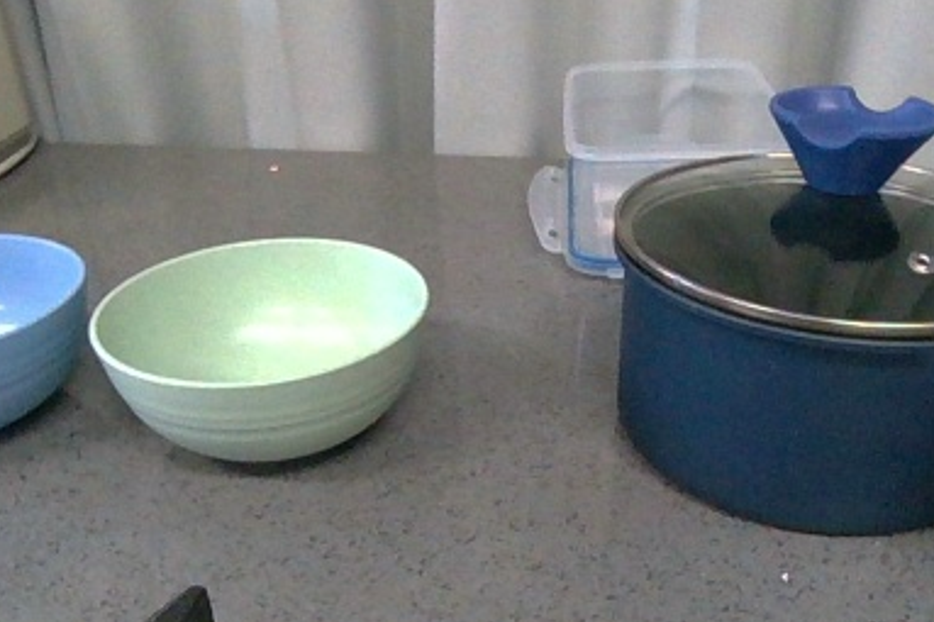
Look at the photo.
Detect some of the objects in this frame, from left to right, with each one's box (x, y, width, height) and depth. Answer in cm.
light green bowl: [88, 239, 341, 222]; 44.2 cm
clear plastic container: [529, 61, 254, 217]; 72.5 cm

